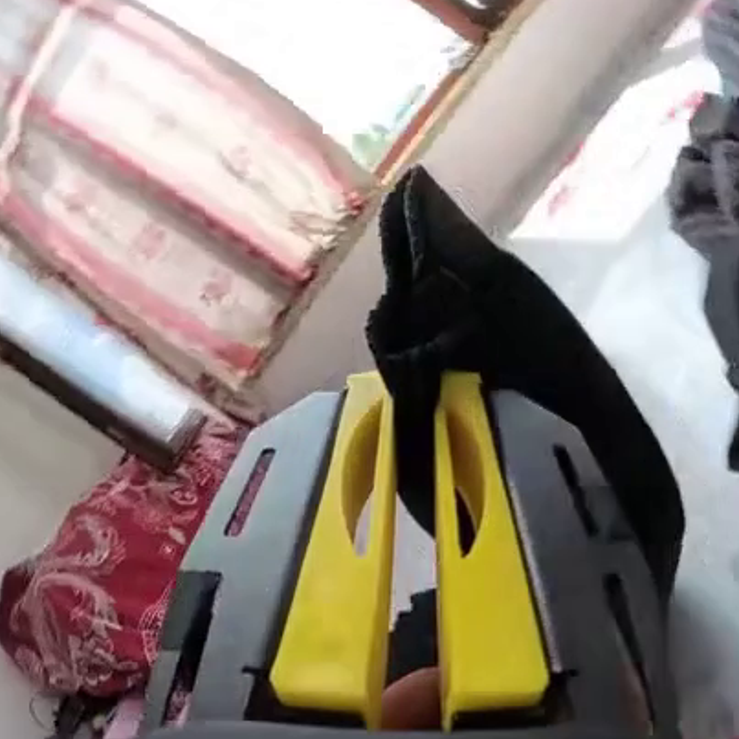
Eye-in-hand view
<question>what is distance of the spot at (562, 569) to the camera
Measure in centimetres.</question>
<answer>7.0 cm</answer>
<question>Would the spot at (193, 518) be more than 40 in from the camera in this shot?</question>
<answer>yes</answer>
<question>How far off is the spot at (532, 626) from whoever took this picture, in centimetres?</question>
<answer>6.4 cm</answer>
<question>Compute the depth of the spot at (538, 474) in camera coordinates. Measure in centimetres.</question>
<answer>8.7 cm</answer>
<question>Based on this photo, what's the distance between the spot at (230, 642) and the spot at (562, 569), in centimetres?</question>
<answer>5.0 cm</answer>
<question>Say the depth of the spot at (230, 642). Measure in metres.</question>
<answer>0.064 m</answer>
